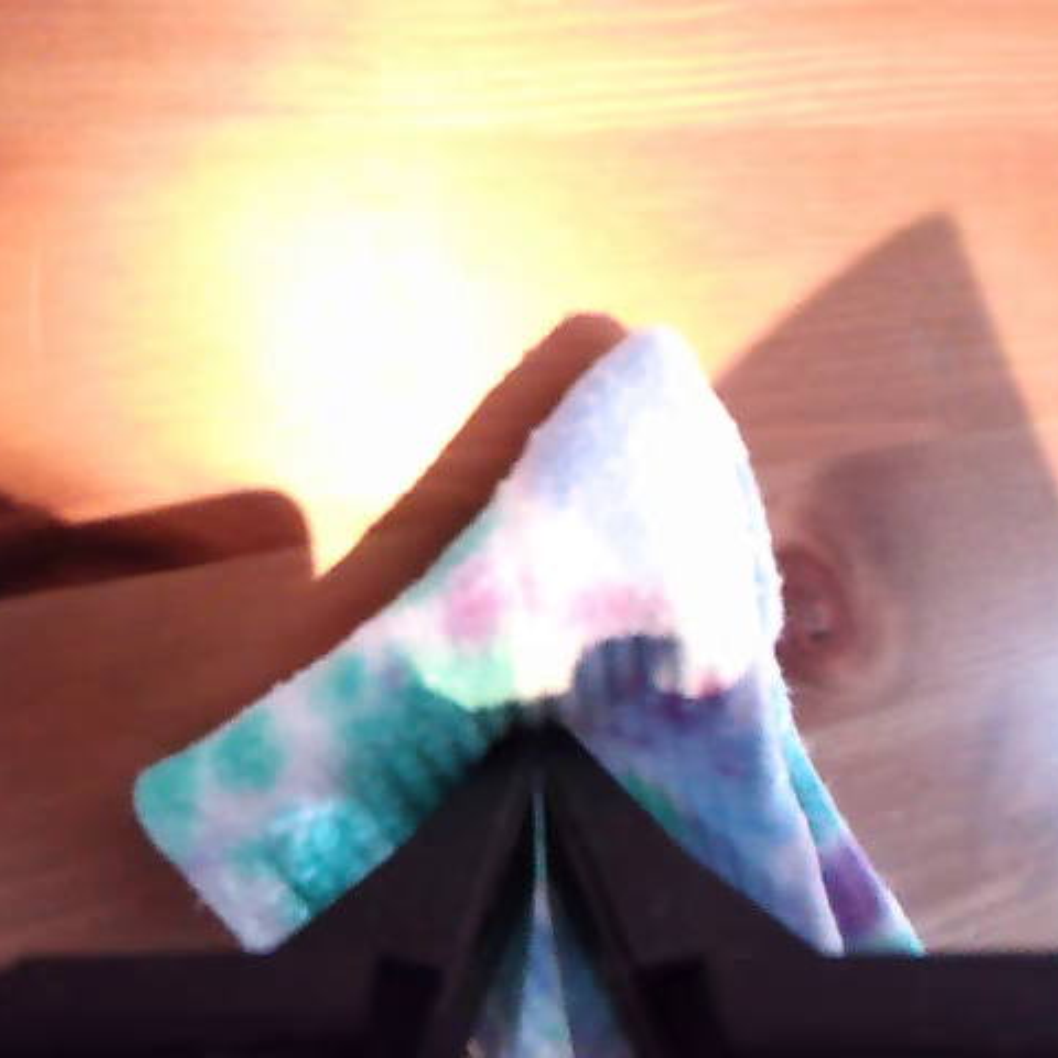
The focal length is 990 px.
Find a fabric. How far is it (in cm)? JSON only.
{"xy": [607, 600], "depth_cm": 12.1}
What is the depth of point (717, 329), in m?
0.138
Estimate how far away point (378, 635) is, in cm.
11.9
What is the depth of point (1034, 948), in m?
0.214
